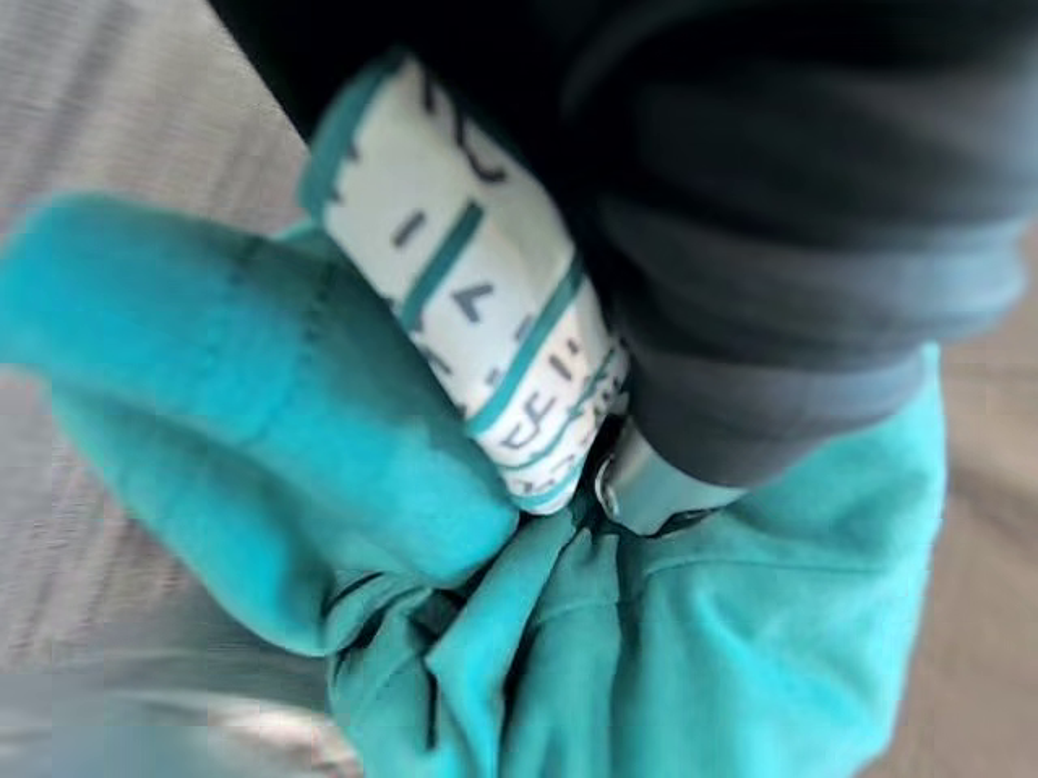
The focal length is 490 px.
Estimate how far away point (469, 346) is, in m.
0.063
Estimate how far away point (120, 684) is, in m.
0.144
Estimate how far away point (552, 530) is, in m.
0.090
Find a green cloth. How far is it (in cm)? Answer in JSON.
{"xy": [250, 397], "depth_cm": 7.2}
